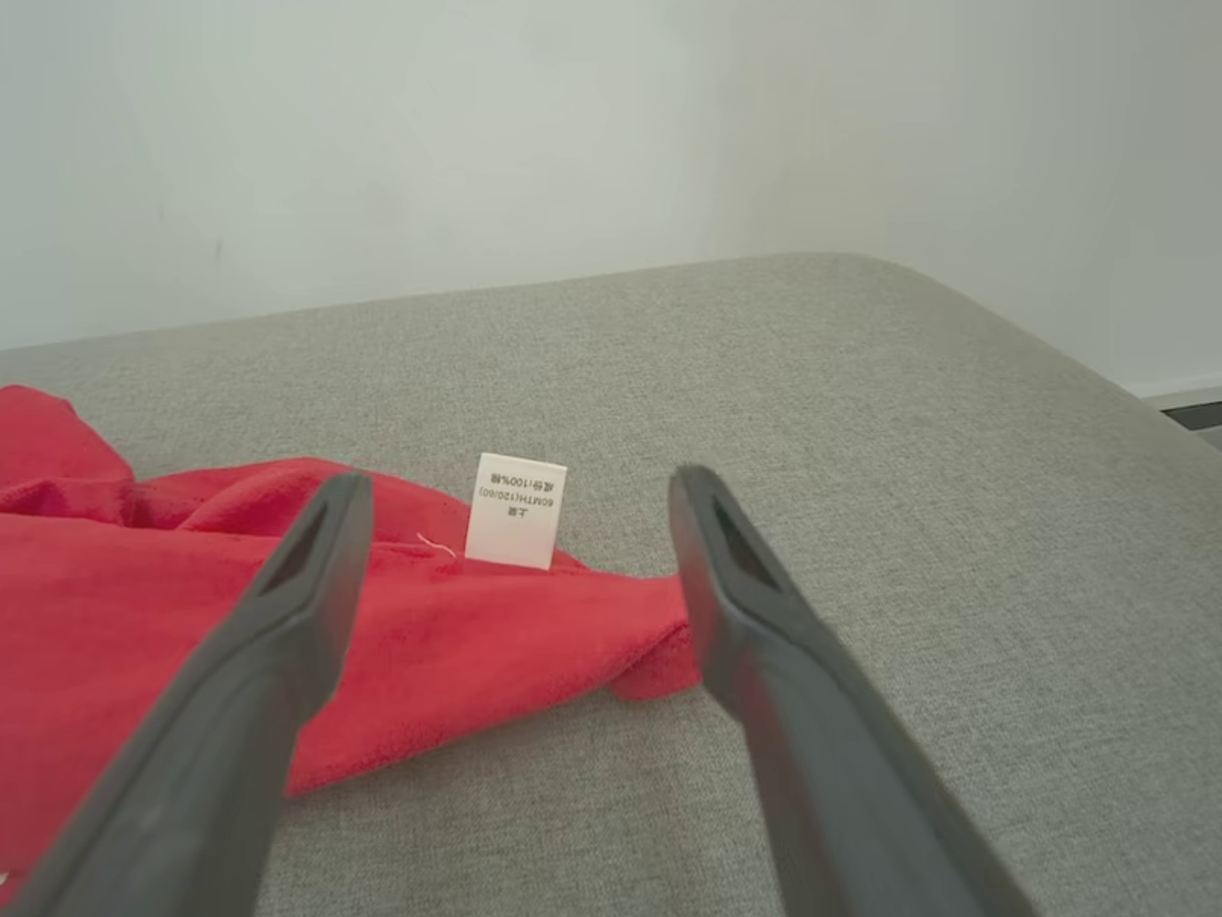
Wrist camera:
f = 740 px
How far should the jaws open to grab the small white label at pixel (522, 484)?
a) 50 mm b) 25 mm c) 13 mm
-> b)
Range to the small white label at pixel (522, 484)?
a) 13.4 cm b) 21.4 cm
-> b)
